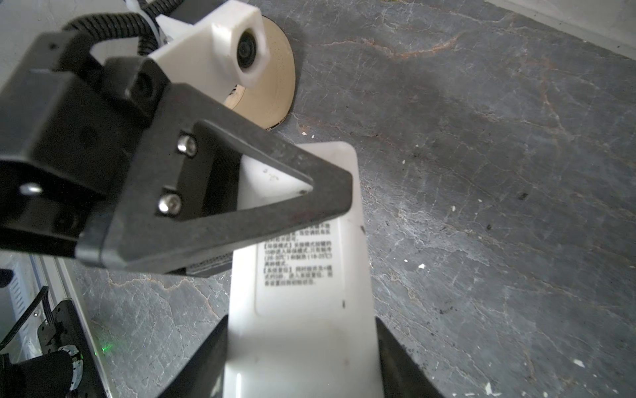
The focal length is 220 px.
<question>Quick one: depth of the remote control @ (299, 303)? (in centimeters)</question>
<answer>7.9 centimeters.</answer>
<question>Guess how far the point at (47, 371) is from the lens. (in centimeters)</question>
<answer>30.4 centimeters.</answer>
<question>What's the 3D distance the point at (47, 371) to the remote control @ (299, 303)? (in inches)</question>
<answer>18.0 inches.</answer>
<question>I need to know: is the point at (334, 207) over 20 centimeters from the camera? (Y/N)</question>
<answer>N.</answer>
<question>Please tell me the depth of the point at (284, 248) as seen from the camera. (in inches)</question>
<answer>3.3 inches.</answer>
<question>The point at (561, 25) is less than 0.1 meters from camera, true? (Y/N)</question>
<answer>N.</answer>
